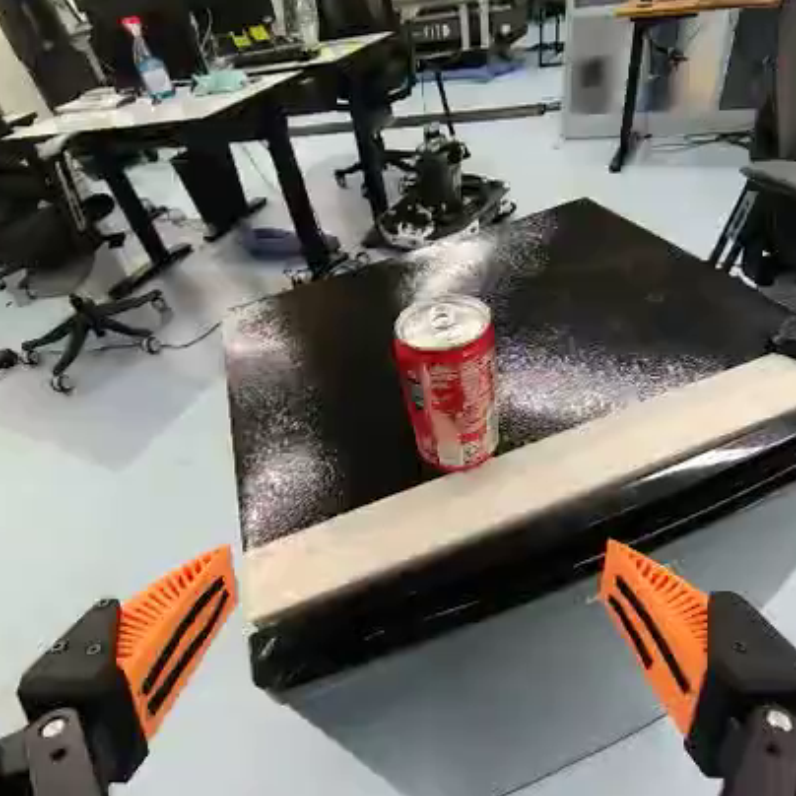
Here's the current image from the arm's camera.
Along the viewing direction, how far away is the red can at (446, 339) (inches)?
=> Around 9.9 inches
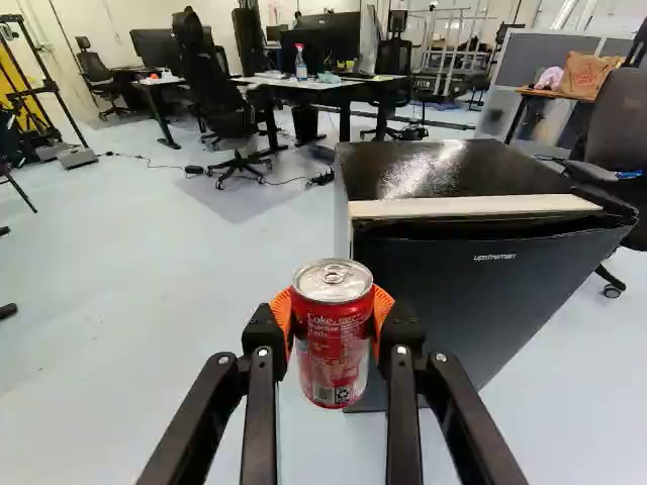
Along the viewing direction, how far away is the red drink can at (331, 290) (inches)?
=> Around 5.7 inches
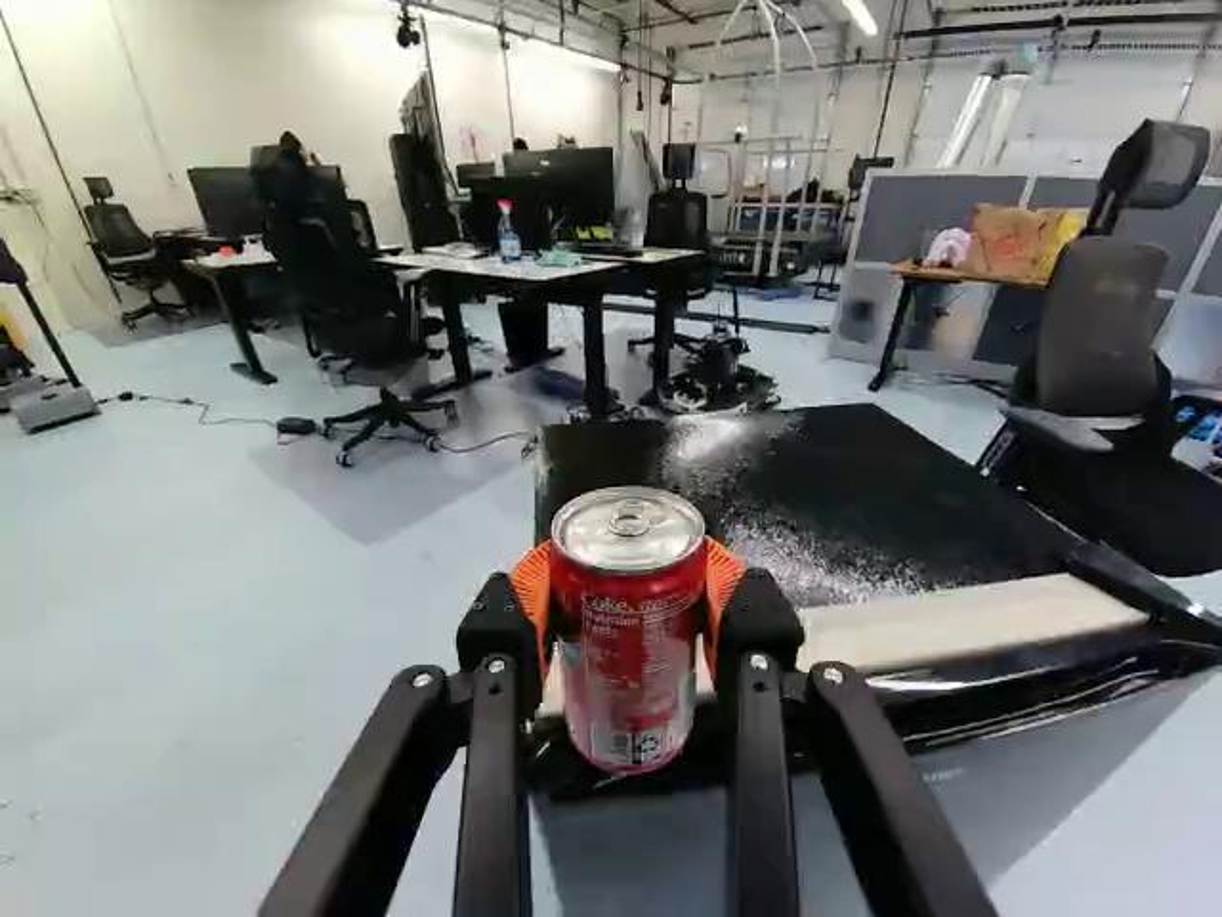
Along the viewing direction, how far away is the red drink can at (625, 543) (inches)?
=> Around 5.9 inches
